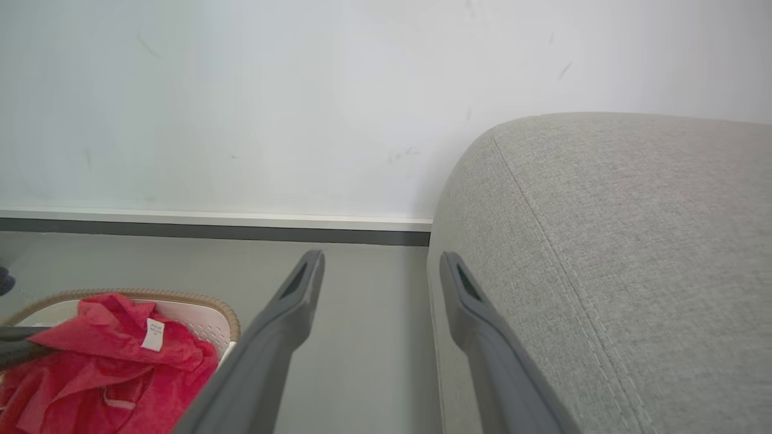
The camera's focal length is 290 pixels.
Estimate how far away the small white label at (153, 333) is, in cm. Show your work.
True size ≈ 3.2 cm
Edges: (151, 349), (156, 320)
Apparent size = √((156 - 151)² + (349 - 320)²) = 29 px
Distance = focal length · true size / apparent size = 290 · 3.2 / 29 = 32.0 cm
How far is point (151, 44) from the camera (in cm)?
38.6
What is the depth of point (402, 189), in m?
0.542
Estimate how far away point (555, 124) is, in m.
0.275
